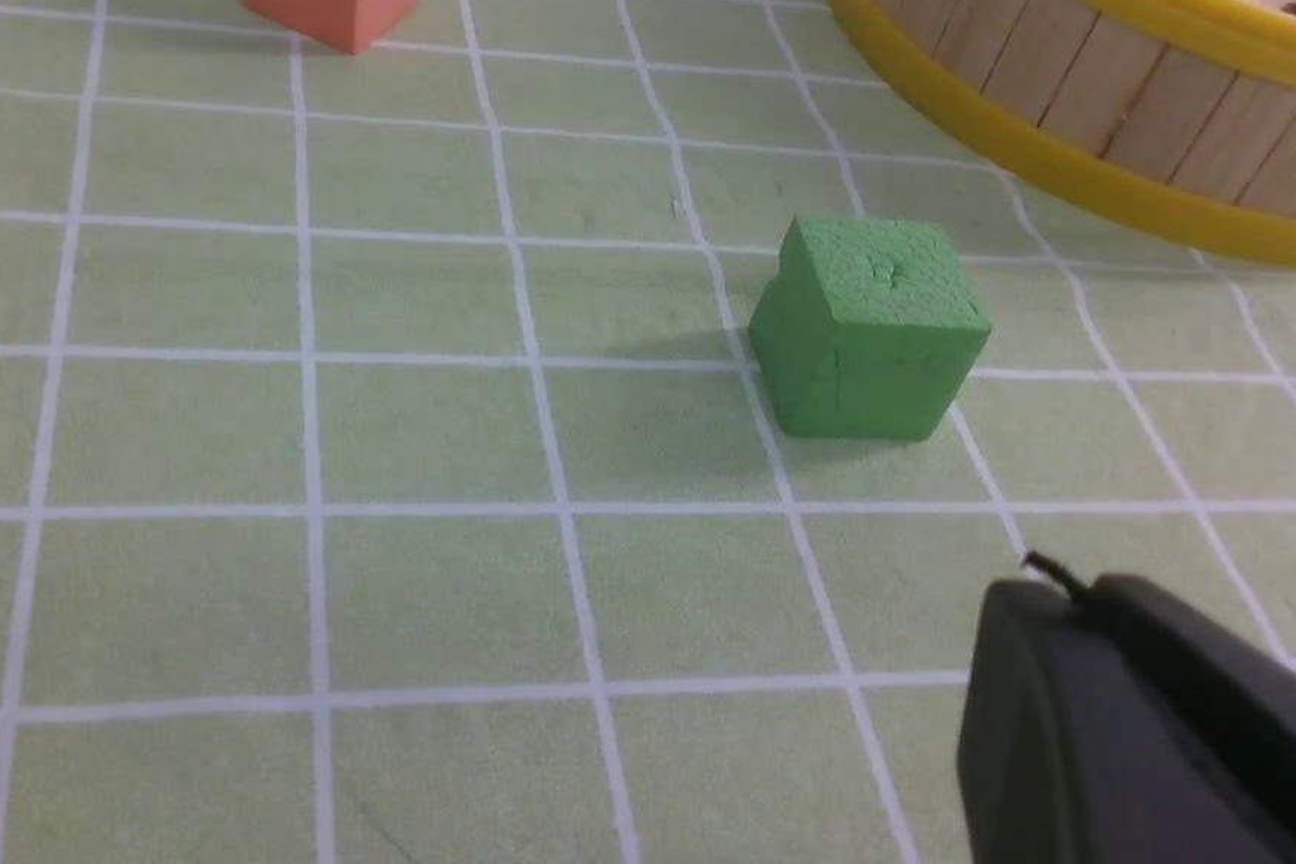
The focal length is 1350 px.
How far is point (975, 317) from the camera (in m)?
0.27
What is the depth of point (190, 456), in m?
0.24
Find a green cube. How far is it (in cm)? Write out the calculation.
Location: (867, 331)
Edges: (749, 322), (988, 337)
Span in pixels = sqrt((988 - 749)^2 + (337 - 322)^2) = 239 px
Real span: about 5.1 cm
Depth = focal length * real span / span in pixels = 1350 * 5.1 / 239 = 28.8 cm
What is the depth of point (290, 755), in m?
0.21
